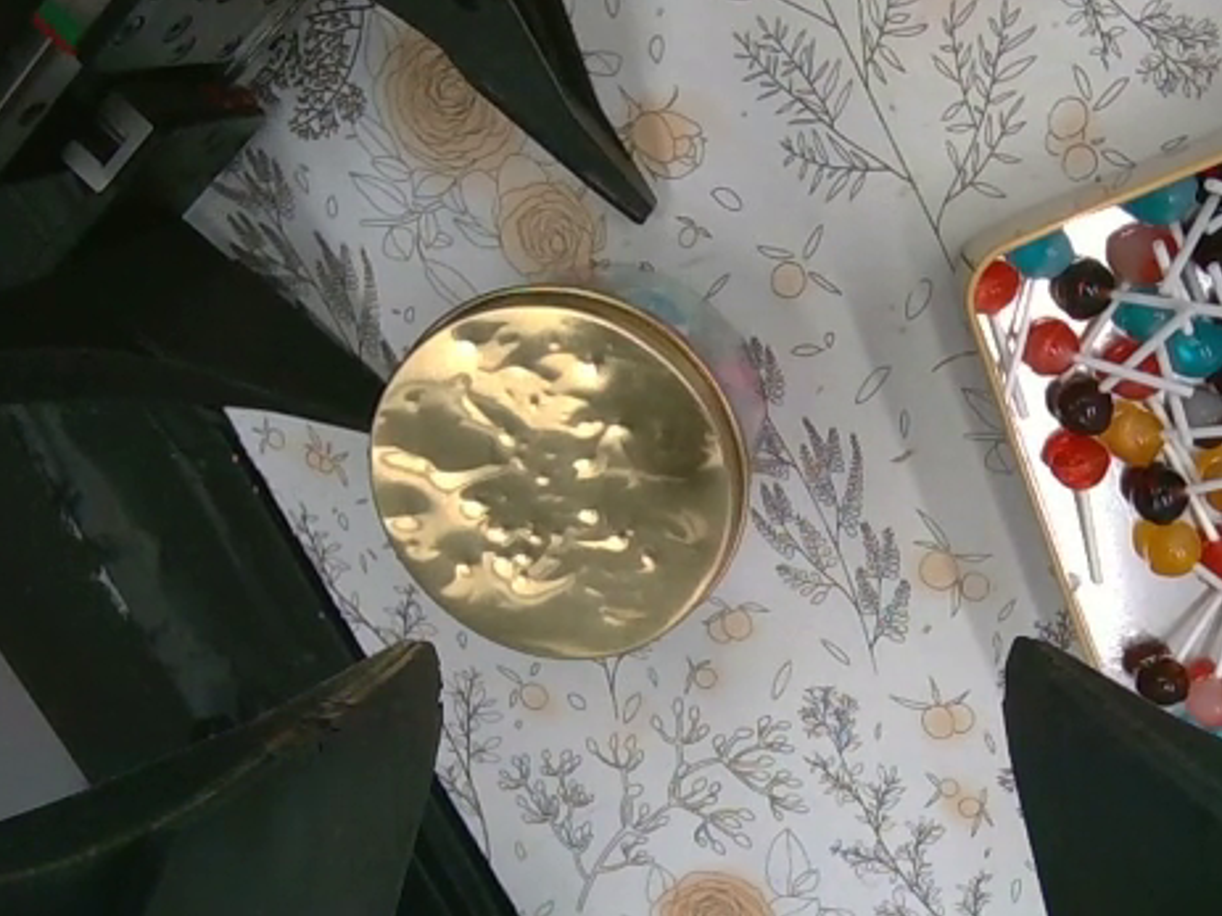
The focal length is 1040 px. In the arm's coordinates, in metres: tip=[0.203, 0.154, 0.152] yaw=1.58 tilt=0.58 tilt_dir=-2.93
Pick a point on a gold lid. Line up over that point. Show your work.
Gold lid: at (558, 447)
Going straight down, the gripper lands at: (800, 447)
Offset right in the picture ≈ -0.046 m
Offset up in the picture ≈ 0.014 m
Picture right, in the arm's axes = (cos(yaw), sin(yaw)) = (cos(1.58), sin(1.58)) = (-0.009, 1.000)
Picture up, in the arm's axes = (-sin(yaw), cos(yaw)) = (-1.000, -0.009)
Move = offset right × picture right + offset up × picture up = -0.046 × (-0.009, 1.000) + 0.014 × (-1.000, -0.009) = (-0.014, -0.046) m
Goal = tip + move = (0.203, 0.154) + (-0.014, -0.046) = (0.189, 0.108) m
Distance to move = √((-0.014)² + (-0.046)²) = 0.048 m
Lined up to begin with (within 0.02 m)? 0.048 ≥ 0.02, so no
